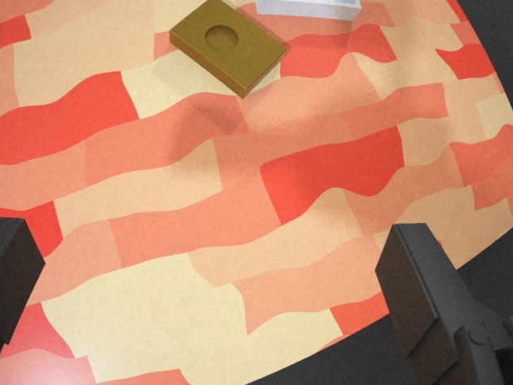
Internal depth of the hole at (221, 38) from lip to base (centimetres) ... 0.3
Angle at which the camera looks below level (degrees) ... 75
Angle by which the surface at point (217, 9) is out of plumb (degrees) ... 90
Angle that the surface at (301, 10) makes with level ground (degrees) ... 90
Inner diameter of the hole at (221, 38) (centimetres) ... 2.2
